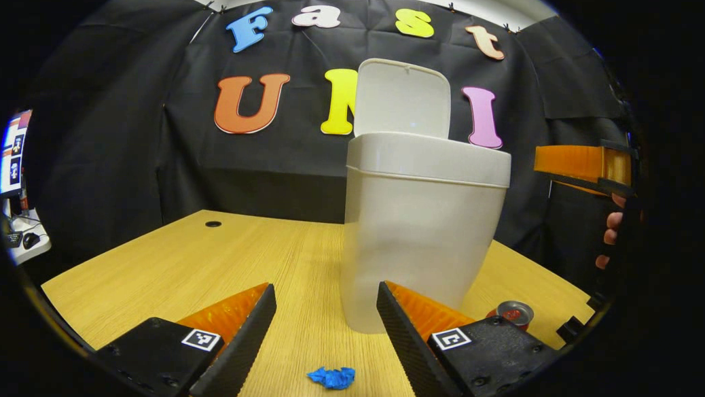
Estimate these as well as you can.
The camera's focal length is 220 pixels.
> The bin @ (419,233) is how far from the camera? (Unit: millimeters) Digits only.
201
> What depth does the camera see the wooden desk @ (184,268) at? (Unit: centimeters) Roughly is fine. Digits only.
29
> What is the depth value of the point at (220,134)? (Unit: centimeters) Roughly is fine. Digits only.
66
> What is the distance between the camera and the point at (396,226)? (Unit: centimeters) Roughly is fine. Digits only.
20
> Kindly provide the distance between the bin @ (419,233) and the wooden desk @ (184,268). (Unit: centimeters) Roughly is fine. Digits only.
40
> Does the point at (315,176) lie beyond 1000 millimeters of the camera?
No
